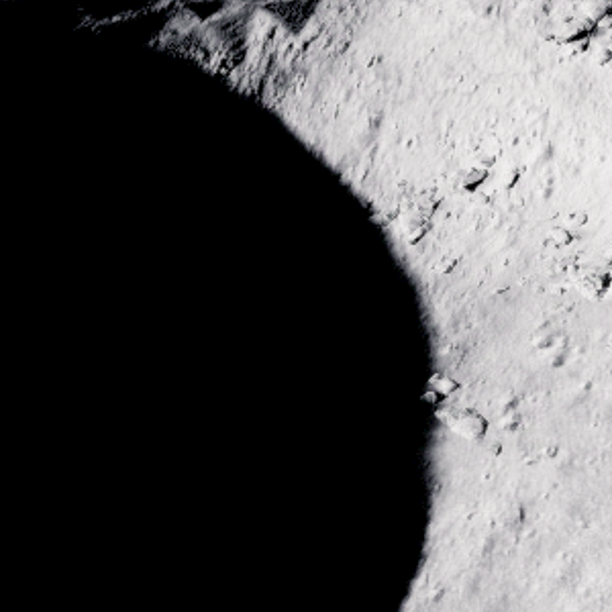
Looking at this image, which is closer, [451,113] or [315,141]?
[451,113]

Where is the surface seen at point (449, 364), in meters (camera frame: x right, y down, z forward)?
(4.96, 1.95, 21.52)

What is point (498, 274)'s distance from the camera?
25076 millimetres

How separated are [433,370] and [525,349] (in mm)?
3056

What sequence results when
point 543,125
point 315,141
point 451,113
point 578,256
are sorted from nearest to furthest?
point 578,256 < point 543,125 < point 451,113 < point 315,141

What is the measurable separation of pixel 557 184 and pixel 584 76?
7.41 meters

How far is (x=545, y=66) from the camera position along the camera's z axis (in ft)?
107

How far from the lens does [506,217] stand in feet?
90.1

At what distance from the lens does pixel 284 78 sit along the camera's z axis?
40.5m

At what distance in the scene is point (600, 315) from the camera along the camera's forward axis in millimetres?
20677

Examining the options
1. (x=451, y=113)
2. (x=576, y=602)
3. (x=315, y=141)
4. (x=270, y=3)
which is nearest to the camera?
(x=576, y=602)

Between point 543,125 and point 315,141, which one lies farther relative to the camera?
point 315,141

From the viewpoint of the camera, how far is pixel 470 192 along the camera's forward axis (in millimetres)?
29464

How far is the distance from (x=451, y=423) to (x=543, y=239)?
10.5 m

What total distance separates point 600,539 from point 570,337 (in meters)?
8.54

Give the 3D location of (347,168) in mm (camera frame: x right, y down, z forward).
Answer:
(2446, -7237, 34534)

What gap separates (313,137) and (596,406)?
79.8ft

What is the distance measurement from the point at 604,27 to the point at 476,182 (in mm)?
11480

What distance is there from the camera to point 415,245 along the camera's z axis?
2881 centimetres

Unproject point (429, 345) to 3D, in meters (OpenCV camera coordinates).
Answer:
(4.55, 1.42, 22.96)

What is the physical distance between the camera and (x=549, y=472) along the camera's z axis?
51.1ft

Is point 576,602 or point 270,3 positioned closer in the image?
point 576,602

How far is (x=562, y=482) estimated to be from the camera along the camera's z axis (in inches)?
594
